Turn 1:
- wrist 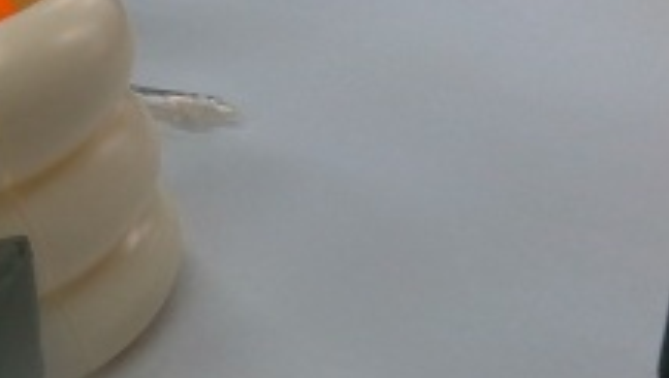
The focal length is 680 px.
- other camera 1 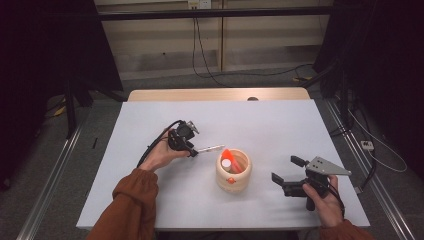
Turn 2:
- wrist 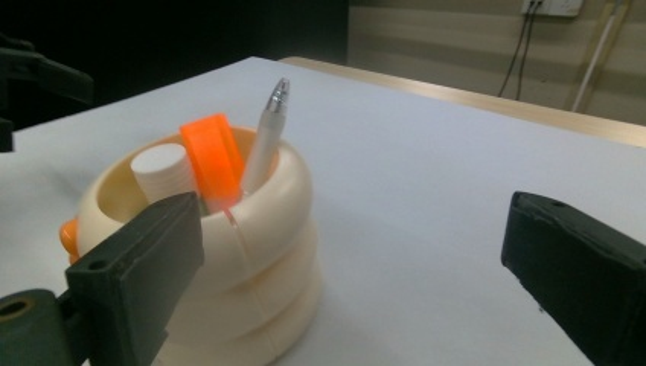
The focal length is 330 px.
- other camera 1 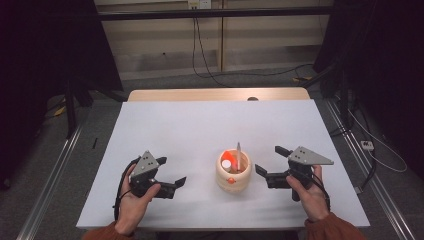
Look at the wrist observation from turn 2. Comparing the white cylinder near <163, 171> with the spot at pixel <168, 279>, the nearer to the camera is the spot at pixel <168, 279>.
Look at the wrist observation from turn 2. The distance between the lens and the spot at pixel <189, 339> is 14 centimetres.
